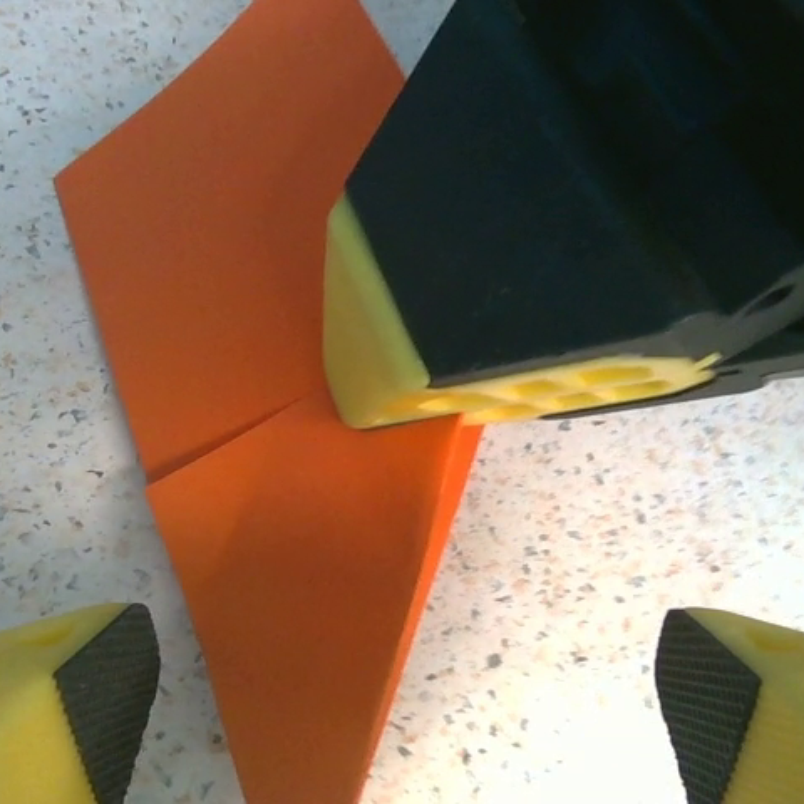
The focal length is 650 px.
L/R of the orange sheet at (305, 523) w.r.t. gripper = left
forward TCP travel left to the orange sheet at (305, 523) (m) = 0.040
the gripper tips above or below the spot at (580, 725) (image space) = above
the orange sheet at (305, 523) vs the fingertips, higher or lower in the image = higher
